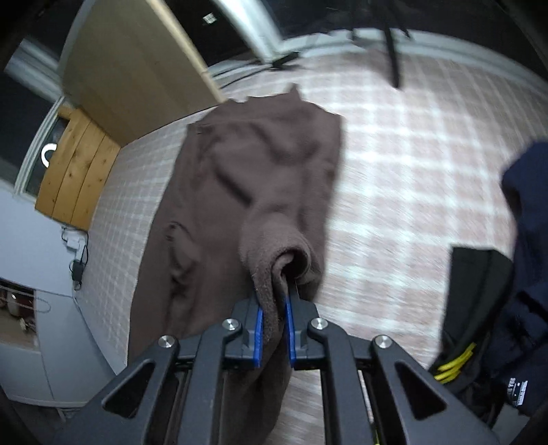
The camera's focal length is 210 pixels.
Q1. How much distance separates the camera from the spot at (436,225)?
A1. The spot at (436,225) is at a depth of 0.167 metres.

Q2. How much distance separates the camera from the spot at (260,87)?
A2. The spot at (260,87) is at a depth of 0.356 metres.

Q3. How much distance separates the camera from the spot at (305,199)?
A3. The spot at (305,199) is at a depth of 0.211 metres.

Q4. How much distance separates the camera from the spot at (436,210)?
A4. The spot at (436,210) is at a depth of 0.171 metres.

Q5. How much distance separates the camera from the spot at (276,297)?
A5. The spot at (276,297) is at a depth of 0.106 metres.

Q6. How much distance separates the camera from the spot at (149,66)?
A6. The spot at (149,66) is at a depth of 0.282 metres.

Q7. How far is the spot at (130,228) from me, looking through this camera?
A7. The camera is separated from the spot at (130,228) by 0.398 metres.

